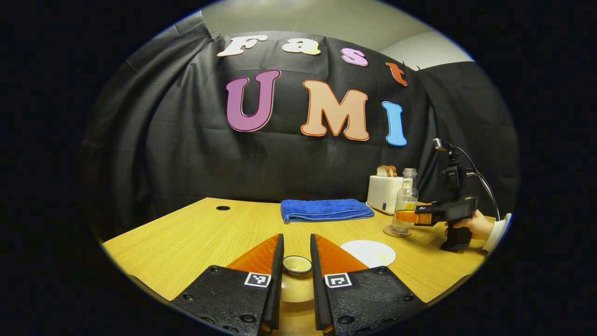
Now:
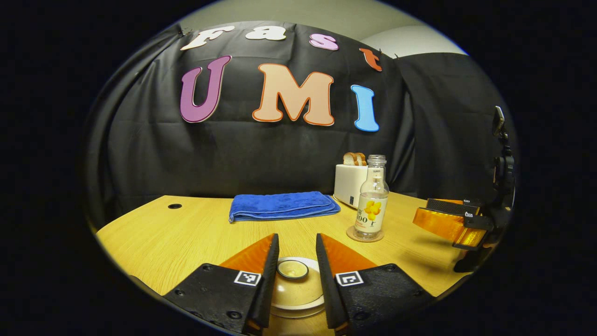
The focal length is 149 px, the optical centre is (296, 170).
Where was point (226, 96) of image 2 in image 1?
[275, 110]
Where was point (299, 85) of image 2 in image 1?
[339, 102]
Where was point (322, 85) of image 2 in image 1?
[358, 103]
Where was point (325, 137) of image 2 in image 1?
[361, 151]
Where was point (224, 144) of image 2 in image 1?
[272, 153]
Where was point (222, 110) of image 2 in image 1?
[271, 123]
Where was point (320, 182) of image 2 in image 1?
[354, 191]
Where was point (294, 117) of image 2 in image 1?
[335, 133]
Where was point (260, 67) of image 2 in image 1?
[304, 83]
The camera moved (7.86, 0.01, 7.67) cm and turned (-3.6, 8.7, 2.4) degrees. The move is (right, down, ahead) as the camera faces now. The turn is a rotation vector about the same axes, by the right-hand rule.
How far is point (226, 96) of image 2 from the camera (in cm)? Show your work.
Match in image 1: (275, 110)
Lens distortion: too large to triangulate
Depth: about 47.2 cm
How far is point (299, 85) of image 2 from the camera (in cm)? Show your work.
Match in image 1: (339, 102)
Lens distortion: too large to triangulate
Depth: about 54.1 cm
